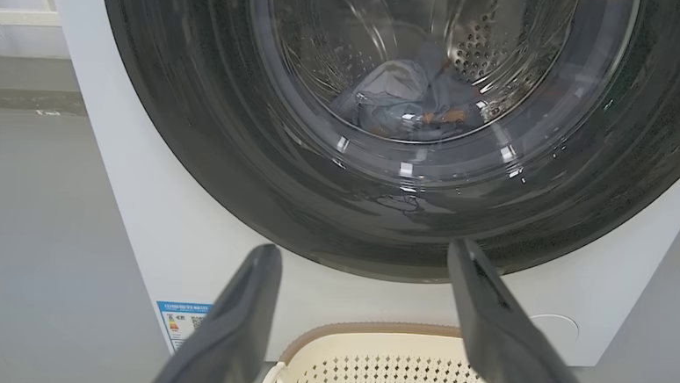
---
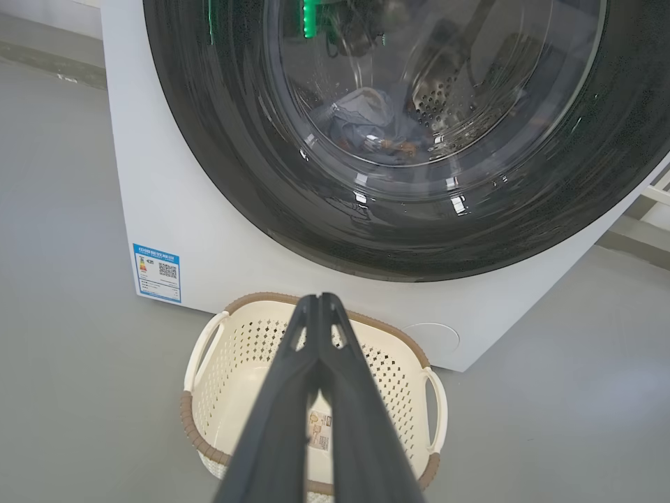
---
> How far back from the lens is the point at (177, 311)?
approximately 21.3 in
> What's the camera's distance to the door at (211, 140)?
approximately 12.5 in
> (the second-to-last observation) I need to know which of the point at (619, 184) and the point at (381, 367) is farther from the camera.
the point at (381, 367)
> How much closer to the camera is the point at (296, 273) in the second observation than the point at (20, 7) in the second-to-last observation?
18.9 in
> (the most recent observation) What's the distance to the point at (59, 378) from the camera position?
approximately 16.5 in
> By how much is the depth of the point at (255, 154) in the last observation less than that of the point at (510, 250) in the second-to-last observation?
2.1 in
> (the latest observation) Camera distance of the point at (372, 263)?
approximately 15.5 in
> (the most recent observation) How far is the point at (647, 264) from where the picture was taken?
approximately 47.3 in
